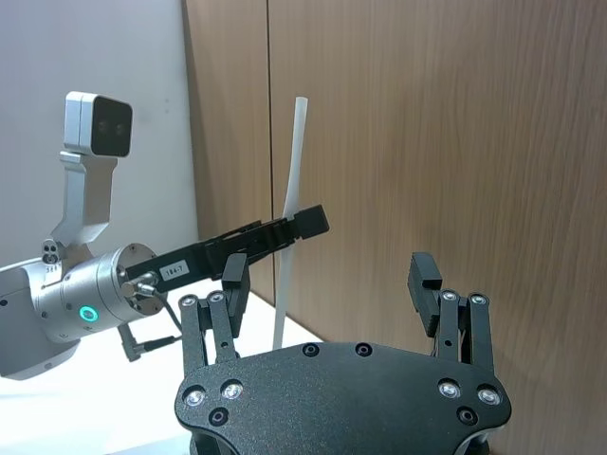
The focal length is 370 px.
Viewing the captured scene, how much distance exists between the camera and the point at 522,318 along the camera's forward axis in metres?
0.325

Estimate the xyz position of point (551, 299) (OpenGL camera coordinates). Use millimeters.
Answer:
(203, -59, -304)

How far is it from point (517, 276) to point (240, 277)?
0.269 metres

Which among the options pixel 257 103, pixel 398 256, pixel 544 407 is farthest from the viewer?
pixel 257 103

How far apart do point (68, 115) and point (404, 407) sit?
0.277 m

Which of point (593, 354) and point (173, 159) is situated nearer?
point (593, 354)

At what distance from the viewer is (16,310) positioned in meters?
0.284

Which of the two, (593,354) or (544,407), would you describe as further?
(544,407)

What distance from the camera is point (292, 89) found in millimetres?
549

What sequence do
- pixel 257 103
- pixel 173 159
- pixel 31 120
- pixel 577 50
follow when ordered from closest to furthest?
pixel 577 50
pixel 257 103
pixel 31 120
pixel 173 159

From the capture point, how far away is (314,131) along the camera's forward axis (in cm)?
52.3

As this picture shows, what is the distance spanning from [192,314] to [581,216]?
292mm

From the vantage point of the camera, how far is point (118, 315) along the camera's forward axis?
27.8 cm

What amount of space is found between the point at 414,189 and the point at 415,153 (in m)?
0.038

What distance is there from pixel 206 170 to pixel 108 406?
50.9 centimetres

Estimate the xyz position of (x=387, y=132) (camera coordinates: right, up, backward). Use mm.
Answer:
(93, 108, -422)

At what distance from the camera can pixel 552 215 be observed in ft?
0.975

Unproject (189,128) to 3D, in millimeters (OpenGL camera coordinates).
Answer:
(-267, 228, -854)

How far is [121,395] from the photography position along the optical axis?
0.457 metres

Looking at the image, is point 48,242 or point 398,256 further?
point 398,256

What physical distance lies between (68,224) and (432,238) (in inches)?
13.07

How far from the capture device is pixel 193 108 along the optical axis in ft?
2.708

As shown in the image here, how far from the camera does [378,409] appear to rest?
0.110 metres
